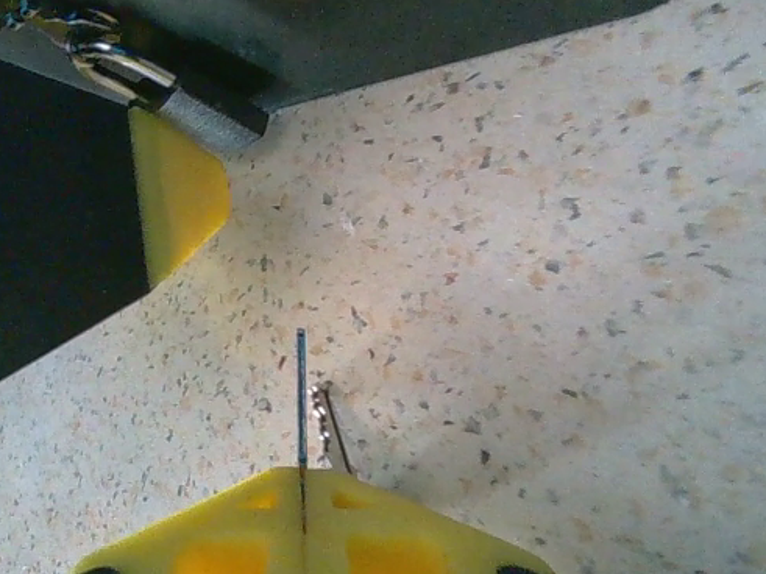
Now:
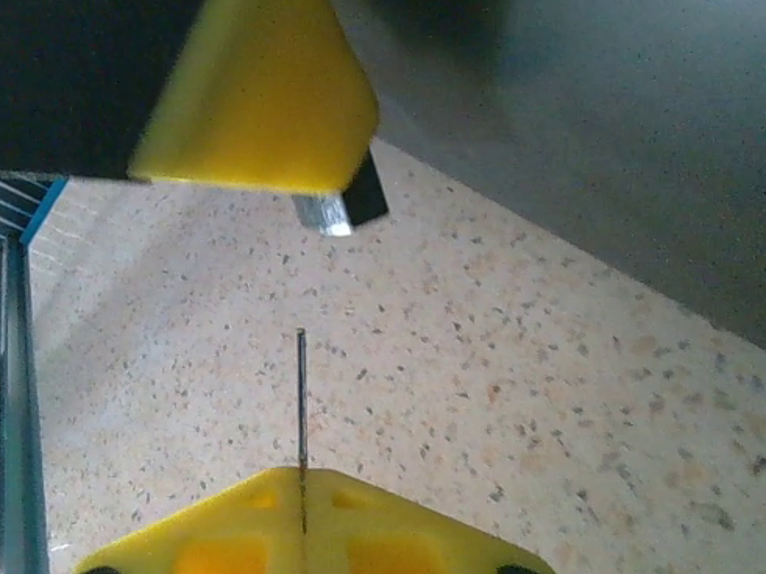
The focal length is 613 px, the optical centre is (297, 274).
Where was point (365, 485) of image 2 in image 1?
on the gripper
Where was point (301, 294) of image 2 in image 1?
hidden
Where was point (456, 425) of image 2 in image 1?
[148, 392]
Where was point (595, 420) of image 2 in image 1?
[213, 360]
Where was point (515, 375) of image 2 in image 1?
[175, 341]
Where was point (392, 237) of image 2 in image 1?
hidden
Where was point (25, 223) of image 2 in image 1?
out of view
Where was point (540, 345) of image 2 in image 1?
[187, 313]
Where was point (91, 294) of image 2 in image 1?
out of view
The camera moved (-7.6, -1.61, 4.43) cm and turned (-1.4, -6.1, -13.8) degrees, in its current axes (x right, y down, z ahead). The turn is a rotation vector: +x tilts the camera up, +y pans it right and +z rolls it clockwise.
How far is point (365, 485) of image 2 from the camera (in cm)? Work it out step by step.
Same point in image 1: it moves with the camera, so can't triangulate
Depth ~ 8.3 cm
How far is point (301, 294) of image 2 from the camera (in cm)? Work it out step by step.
Same point in image 1: hidden, so can't triangulate
Depth ~ 23.3 cm
